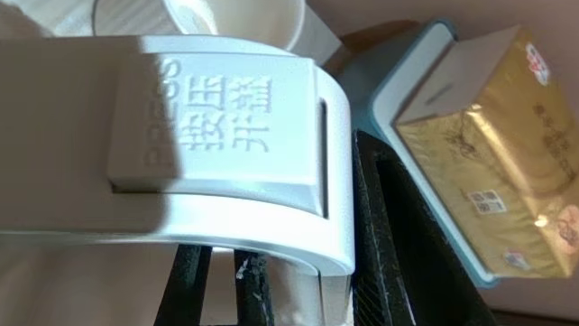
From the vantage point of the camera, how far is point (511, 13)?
0.394 meters

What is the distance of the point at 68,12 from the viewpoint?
0.321 metres

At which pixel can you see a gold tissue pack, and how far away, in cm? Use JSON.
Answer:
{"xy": [501, 153], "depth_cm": 33.5}

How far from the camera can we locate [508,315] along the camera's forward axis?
0.807 m

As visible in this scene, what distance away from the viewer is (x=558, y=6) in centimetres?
37.1

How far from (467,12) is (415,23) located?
4.2 centimetres

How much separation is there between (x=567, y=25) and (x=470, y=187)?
0.125 m

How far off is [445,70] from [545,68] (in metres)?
0.060

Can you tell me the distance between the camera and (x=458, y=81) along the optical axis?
1.174 feet

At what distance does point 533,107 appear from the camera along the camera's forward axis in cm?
35.2

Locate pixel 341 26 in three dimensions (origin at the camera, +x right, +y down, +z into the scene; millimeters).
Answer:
(41, -109, 472)

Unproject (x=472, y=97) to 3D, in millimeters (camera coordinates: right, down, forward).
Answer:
(101, -36, 330)

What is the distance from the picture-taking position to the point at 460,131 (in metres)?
0.336

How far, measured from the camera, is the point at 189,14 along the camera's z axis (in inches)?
14.07
